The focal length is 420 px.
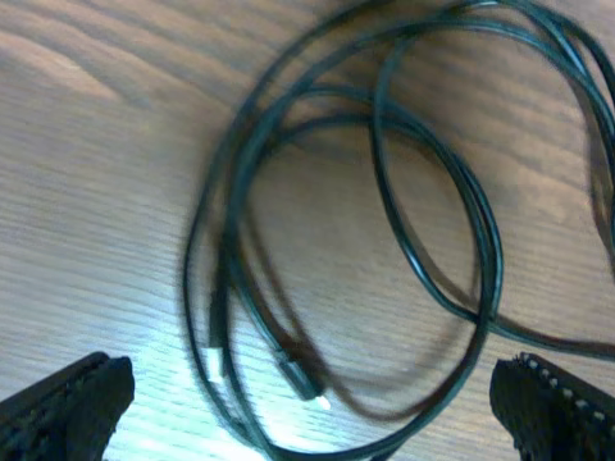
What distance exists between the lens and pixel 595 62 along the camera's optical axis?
0.193m

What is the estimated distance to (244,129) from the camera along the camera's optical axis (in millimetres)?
180

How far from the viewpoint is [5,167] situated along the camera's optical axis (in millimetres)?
172

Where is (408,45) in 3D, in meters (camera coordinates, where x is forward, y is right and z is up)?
(0.185, 0.045, 0.083)

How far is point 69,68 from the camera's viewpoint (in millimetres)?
174

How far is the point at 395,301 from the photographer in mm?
185

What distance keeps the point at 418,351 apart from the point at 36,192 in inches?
6.98

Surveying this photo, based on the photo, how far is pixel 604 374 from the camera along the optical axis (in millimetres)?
193

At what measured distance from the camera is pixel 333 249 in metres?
0.183

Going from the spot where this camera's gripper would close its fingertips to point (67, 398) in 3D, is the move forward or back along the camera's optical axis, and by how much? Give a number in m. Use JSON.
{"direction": "back", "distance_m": 0.017}

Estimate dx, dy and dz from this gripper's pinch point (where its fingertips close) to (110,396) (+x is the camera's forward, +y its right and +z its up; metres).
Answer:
(0.000, -0.046, -0.004)

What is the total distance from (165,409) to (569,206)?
0.668ft

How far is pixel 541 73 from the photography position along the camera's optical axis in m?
0.190

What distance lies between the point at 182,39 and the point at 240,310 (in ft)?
0.390

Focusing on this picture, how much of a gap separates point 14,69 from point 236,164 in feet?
0.323

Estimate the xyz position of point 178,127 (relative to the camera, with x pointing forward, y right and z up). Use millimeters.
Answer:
(178, -55, 44)

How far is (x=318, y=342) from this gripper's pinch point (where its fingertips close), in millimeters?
89

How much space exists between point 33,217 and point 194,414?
10.7cm

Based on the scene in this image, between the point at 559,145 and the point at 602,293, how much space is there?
74 mm

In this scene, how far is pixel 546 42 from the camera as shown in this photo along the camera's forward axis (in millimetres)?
190

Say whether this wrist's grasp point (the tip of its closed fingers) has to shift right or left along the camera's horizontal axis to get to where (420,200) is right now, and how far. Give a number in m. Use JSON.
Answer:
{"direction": "right", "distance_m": 0.050}

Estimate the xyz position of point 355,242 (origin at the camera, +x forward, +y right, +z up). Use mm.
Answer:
(184, 21, -5)
